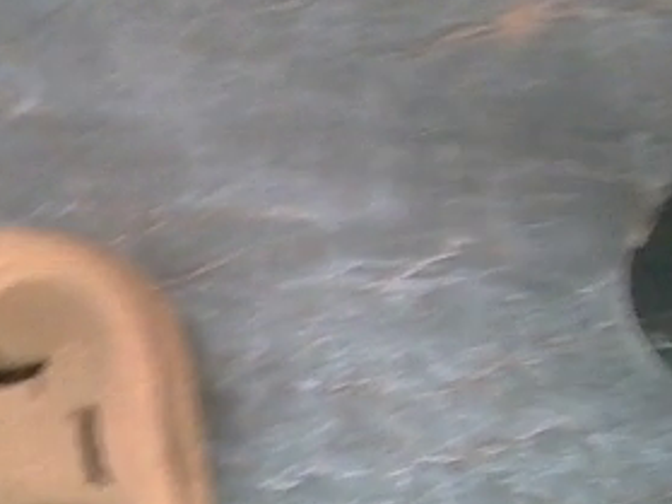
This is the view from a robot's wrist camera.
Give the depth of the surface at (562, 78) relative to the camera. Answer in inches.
The depth is 11.8 inches.
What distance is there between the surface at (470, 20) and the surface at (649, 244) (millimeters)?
89 millimeters or so.
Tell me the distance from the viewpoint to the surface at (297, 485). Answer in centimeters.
Depth: 27.9 centimeters.
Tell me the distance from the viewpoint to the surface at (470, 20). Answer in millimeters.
The camera is 302 millimeters from the surface at (470, 20).
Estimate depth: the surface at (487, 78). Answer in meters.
The depth is 0.299 meters.
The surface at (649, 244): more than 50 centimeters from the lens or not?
no
